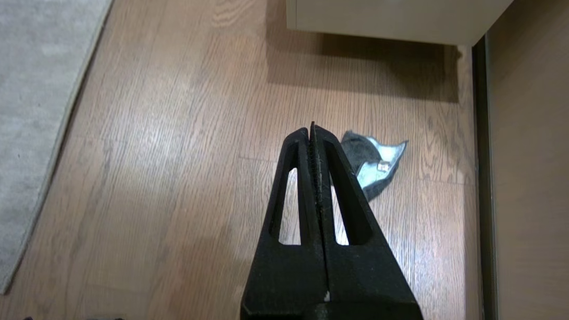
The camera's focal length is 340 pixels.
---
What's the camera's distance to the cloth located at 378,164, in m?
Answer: 0.663
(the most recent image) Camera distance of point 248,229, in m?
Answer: 0.671
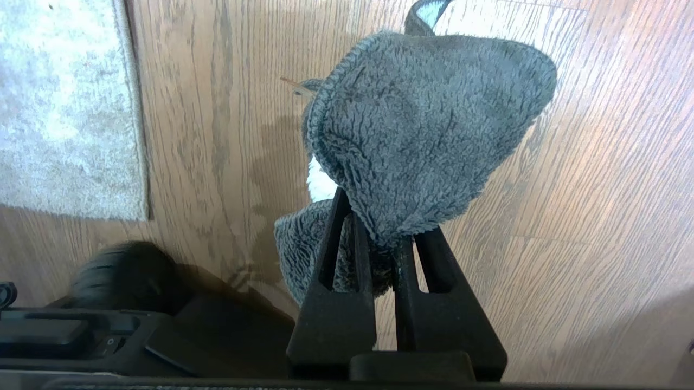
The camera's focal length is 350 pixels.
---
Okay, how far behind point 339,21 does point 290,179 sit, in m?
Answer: 0.079
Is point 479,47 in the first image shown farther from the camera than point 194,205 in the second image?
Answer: yep
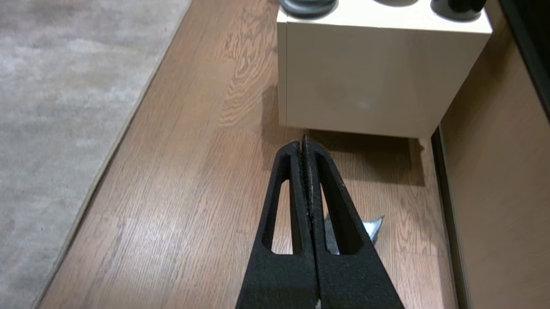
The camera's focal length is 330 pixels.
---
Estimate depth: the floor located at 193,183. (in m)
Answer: 0.857
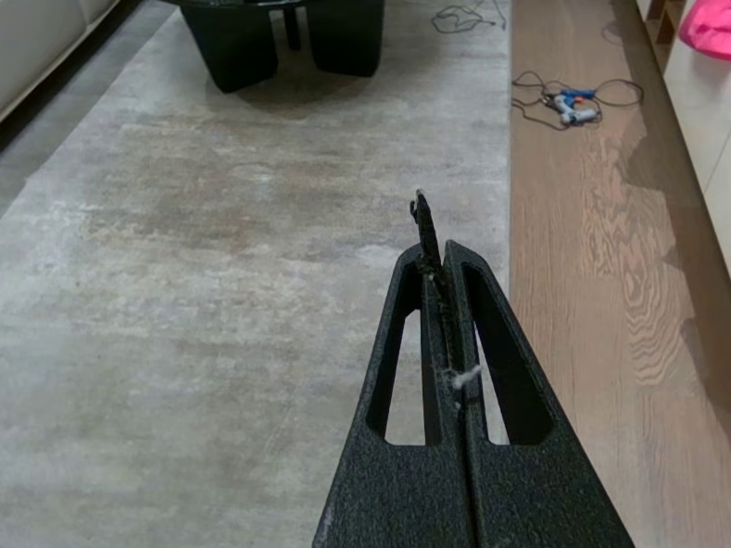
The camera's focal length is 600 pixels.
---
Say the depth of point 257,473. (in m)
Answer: 1.133
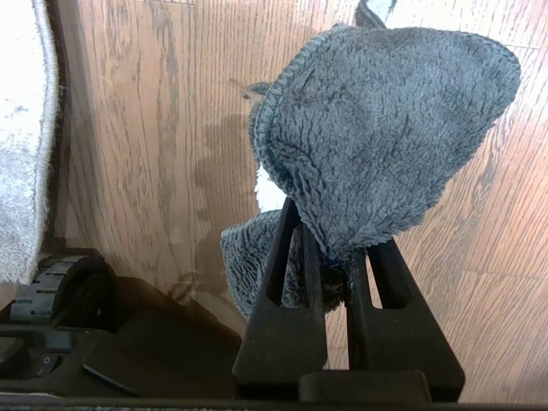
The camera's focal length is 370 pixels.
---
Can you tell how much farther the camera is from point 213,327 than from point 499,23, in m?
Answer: 0.199
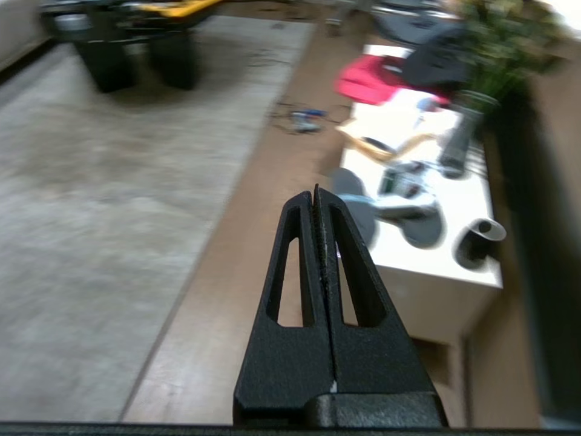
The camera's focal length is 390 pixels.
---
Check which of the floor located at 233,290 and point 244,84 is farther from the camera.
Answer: point 244,84
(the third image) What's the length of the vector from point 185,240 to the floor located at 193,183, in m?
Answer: 0.157
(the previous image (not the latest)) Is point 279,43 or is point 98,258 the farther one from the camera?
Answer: point 98,258
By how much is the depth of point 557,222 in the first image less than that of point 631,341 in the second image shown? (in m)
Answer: 0.092
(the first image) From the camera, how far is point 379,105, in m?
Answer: 0.744
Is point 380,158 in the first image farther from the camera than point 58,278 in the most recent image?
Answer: nope
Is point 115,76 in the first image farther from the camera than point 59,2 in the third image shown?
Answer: nope
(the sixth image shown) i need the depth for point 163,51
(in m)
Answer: 2.005
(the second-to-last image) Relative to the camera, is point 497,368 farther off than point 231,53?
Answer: yep
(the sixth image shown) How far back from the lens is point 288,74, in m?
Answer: 2.270
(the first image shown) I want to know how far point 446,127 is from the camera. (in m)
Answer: 0.731
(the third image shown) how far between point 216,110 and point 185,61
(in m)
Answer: 0.265
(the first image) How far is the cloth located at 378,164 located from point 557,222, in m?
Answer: 0.288
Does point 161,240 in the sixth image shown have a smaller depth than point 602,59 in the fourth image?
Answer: yep
